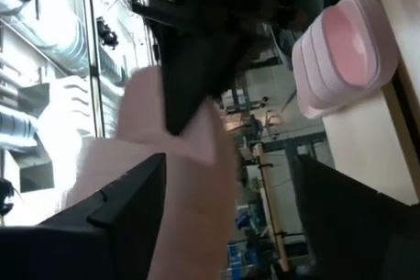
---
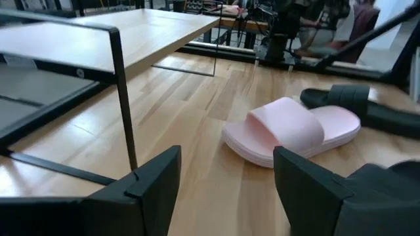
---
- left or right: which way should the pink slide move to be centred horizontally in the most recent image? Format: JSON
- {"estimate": "left"}
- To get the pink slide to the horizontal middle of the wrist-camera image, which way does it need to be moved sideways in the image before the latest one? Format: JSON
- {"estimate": "left"}
